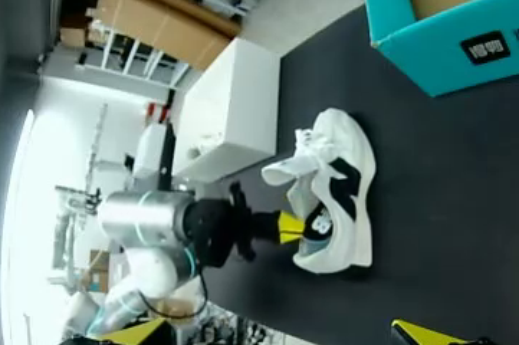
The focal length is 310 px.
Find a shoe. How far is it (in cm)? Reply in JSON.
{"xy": [329, 167], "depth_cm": 46.7}
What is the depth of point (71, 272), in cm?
131.5
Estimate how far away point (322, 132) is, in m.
0.50
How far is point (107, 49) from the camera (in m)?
3.64
